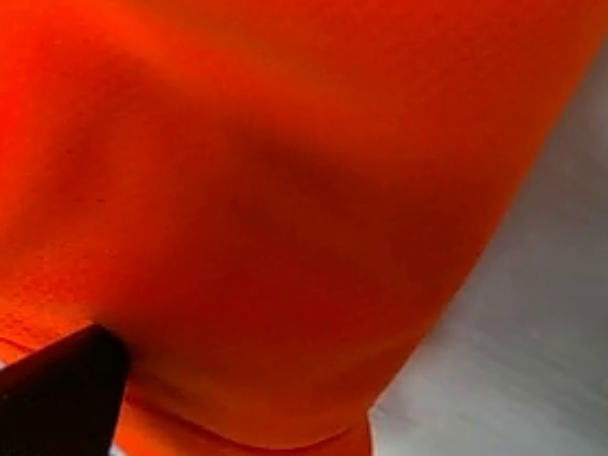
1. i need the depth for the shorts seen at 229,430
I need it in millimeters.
approx. 155 millimeters
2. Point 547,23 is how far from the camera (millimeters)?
approx. 97 millimeters
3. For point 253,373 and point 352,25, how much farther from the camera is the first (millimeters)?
approx. 41 millimeters
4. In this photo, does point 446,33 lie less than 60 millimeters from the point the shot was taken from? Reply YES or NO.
NO
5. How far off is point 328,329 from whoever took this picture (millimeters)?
approx. 137 millimeters
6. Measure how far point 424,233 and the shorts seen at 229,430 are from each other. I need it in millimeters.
approx. 56 millimeters
